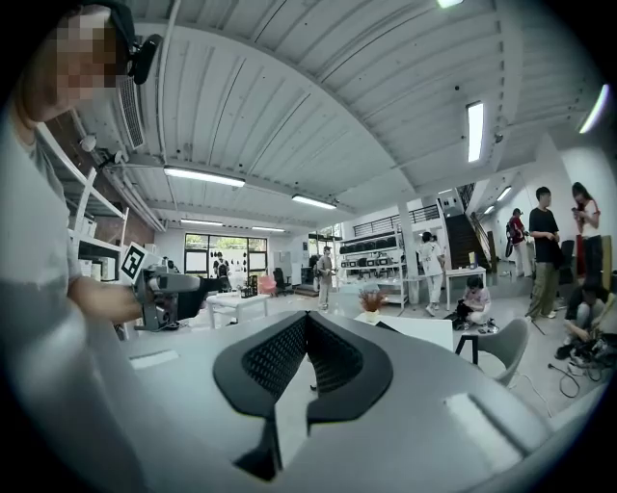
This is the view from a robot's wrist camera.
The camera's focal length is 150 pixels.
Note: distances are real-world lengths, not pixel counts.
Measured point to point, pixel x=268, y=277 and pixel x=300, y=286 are 1.43 metres apart.
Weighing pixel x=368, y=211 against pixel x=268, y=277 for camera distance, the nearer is pixel x=368, y=211.
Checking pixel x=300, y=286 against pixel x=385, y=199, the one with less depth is pixel x=385, y=199.
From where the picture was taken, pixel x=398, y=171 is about 2.27 metres away.
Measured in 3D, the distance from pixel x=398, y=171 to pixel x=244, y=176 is 2.84 metres.
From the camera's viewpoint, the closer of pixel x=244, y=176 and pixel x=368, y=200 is pixel x=244, y=176.
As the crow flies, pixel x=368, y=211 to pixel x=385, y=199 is 0.61 metres.
